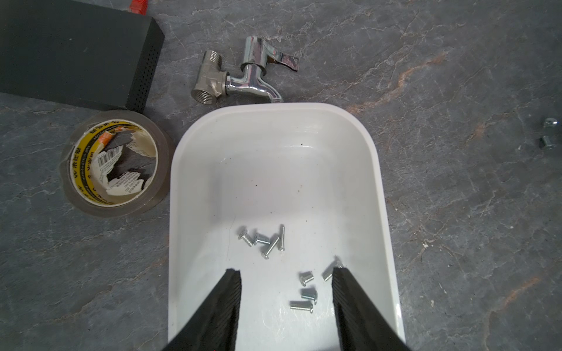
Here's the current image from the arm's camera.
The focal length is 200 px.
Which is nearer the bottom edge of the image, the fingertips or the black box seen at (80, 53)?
The fingertips
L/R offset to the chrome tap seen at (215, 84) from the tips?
Left: 7.2cm
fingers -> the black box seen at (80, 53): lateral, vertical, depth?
Left: 20.5cm; up: 9.8cm; forward: 16.4cm
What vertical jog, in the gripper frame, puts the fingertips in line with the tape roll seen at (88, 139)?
Up: 2.6cm
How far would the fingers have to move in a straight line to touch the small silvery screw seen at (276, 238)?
11.0cm
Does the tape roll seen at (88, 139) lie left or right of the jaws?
Left
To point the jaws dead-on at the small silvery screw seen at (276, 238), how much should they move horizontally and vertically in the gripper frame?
Left: 0.8cm; down: 6.3cm
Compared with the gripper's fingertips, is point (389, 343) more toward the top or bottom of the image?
Bottom
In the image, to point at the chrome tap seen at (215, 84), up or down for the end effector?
Up
